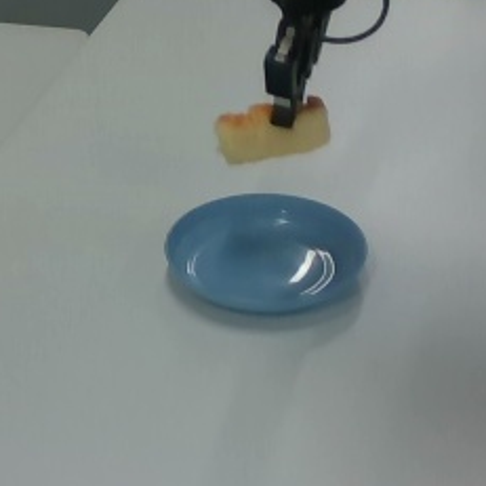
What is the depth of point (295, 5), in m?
1.137
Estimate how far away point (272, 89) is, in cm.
119.4
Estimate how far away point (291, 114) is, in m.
1.230
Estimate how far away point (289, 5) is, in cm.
114.0
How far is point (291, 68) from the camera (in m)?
1.149
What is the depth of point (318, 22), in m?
1.187
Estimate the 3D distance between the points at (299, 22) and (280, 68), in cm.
4.4
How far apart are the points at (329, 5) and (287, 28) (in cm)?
4.2
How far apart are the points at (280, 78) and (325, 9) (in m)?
0.072
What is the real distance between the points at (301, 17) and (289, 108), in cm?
10.4
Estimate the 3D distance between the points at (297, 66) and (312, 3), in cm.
7.2
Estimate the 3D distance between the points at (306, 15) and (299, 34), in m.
0.018
